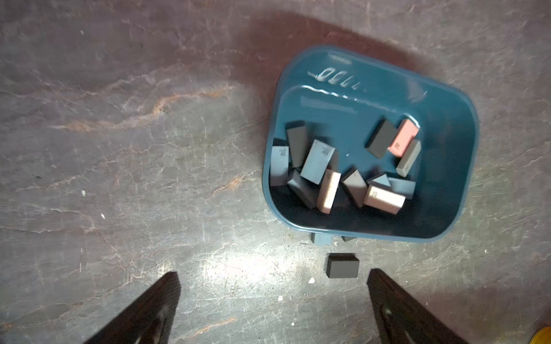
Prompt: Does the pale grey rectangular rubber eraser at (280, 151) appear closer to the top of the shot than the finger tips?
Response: yes

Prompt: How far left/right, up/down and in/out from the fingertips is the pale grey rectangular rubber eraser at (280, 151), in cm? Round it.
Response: 1 right, 0 up, 15 forward

